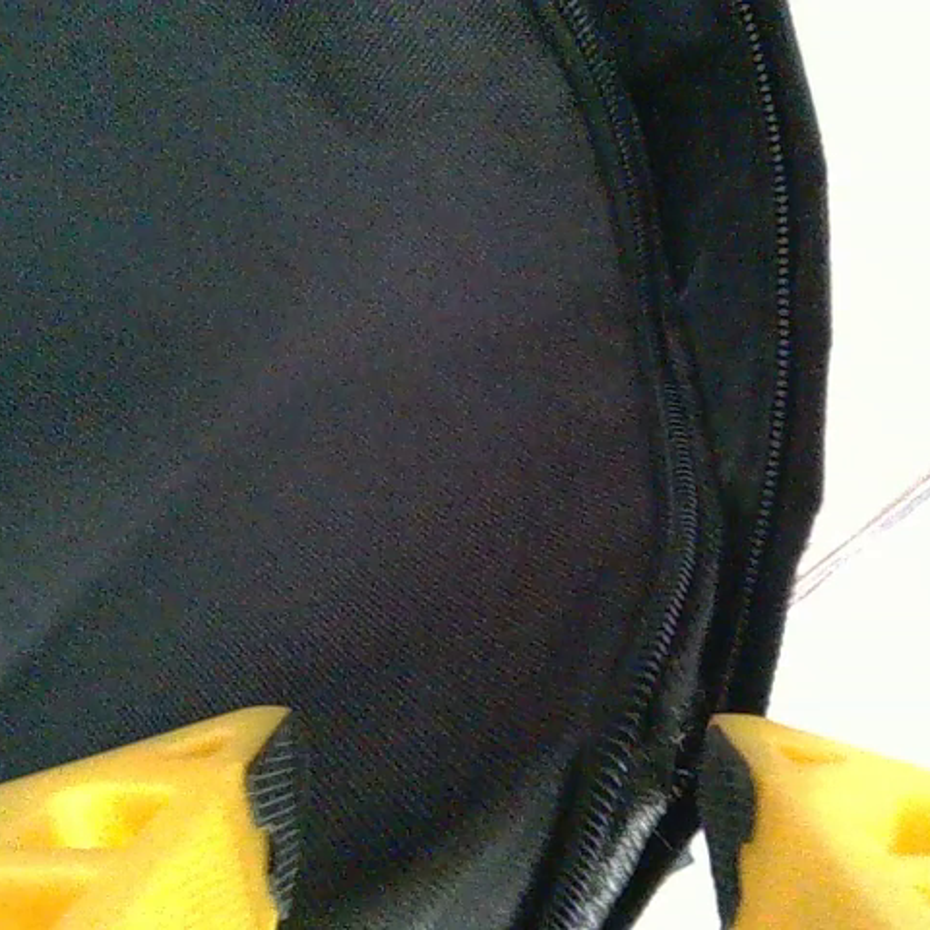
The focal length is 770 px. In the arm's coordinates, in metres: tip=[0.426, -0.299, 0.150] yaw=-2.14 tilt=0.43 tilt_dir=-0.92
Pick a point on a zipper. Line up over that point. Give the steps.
Zipper: at (632, 183)
Going straight down, the gripper lands at: (463, 644)
Gap right in the image ≈ 0.034 m
Gap up in the image ≈ 0.087 m
Image right, in the arm's axes = (cos(yaw), sin(yaw)) = (cos(-2.14), sin(-2.14)) = (-0.539, -0.842)
Image up, in the arm's axes = (-sin(yaw), cos(yaw)) = (0.842, -0.539)
Move = gap right · image right + gap up · image up = 0.034 · (-0.539, -0.842) + 0.087 · (0.842, -0.539) = (0.055, -0.076) m
New position = tip + move = (0.426, -0.299) + (0.055, -0.076) = (0.481, -0.375) m
Distance to move = √(0.055² + (-0.076)²) = 0.094 m
Lined up before moving (within 0.02 m)? 0.094 ≥ 0.02, so no
